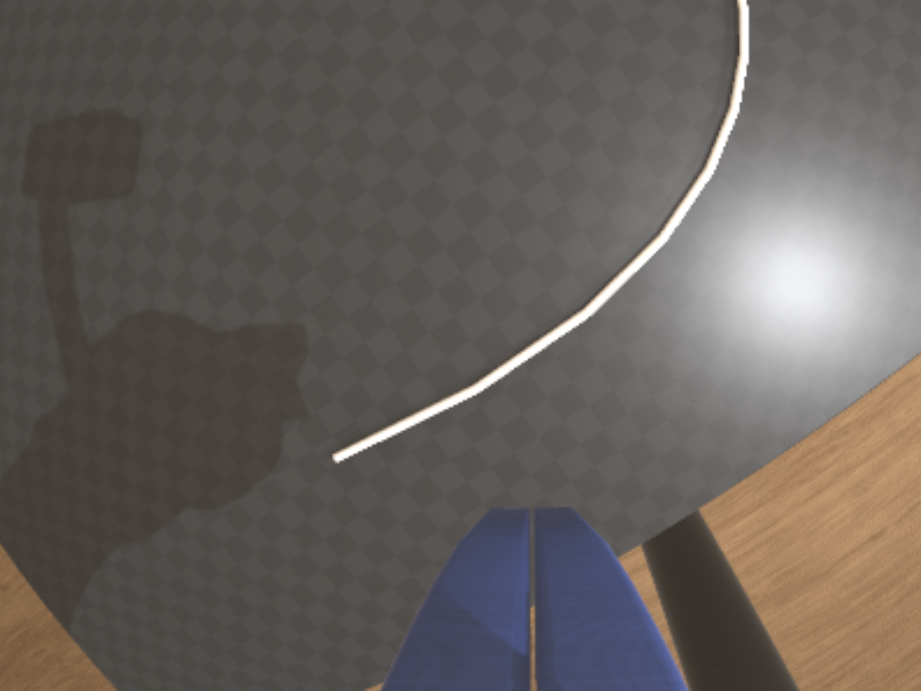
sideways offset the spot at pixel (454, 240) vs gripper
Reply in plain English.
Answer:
1.4 in to the left, approximately.
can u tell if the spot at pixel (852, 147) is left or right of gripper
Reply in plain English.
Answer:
Right for the spot at pixel (852, 147).
